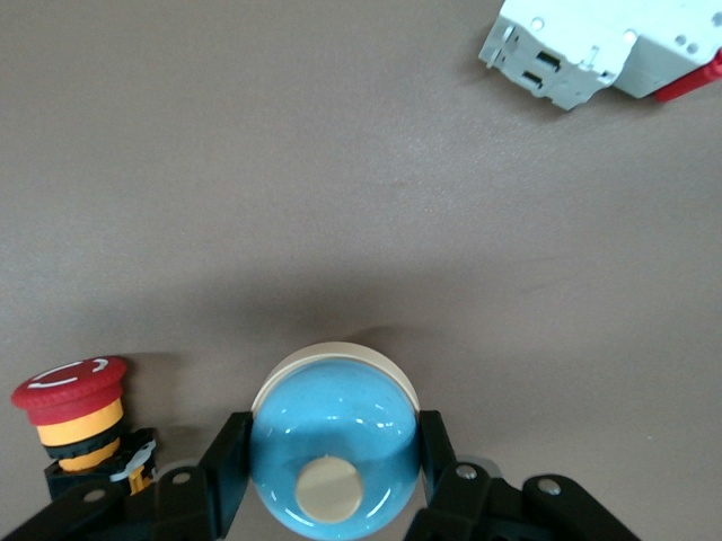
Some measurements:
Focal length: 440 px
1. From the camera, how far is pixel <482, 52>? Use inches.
Looks like 6.6 in.
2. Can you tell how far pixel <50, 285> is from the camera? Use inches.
Maybe 7.4 in.
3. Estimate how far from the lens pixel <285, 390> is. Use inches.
Pixel <285, 390> sits about 5.5 in away.
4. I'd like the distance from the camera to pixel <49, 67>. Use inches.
Its depth is about 7.1 in.
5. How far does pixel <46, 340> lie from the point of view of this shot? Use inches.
Close to 7.5 in.
